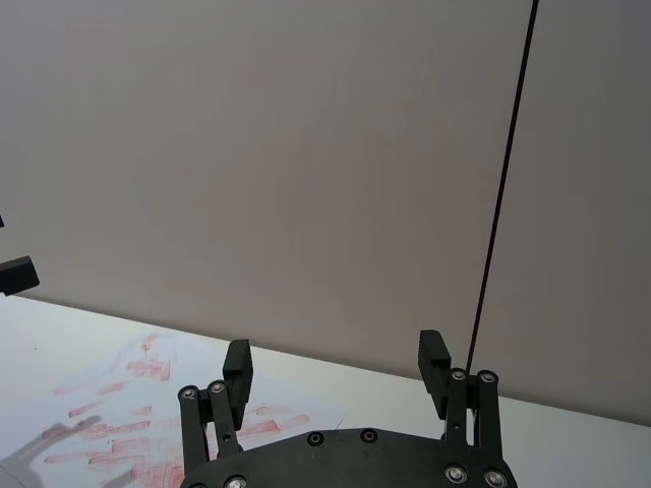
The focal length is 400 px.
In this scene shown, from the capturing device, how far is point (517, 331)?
1.363 ft

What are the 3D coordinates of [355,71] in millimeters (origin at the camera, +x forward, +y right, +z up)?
(352, 28, 153)

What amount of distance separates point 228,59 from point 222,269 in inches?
9.60

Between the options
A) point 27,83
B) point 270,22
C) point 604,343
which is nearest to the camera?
point 270,22

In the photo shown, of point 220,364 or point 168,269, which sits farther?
point 168,269

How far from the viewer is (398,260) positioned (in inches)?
16.63

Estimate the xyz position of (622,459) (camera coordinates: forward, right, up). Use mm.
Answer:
(377, 283, -204)

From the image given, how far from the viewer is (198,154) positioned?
440 mm

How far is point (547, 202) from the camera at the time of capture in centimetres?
35.0

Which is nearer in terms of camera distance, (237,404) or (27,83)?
(237,404)

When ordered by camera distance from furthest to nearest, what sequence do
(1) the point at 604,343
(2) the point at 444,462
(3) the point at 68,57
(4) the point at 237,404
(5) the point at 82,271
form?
(5) the point at 82,271 → (3) the point at 68,57 → (1) the point at 604,343 → (4) the point at 237,404 → (2) the point at 444,462

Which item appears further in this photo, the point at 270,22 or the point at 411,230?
the point at 411,230

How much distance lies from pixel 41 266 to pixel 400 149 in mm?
569

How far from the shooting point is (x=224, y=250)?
19.22 inches

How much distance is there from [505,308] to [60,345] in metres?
0.533

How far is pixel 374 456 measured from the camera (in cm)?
10.5

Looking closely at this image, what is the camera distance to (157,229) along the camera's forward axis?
20.01 inches

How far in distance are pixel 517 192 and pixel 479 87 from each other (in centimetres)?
9.8

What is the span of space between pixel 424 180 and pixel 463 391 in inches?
10.32

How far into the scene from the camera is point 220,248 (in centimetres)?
48.9

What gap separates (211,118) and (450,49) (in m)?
0.240

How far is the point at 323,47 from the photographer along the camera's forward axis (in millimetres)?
351

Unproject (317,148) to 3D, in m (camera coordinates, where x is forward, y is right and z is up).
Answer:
(0.395, -0.005, 0.094)
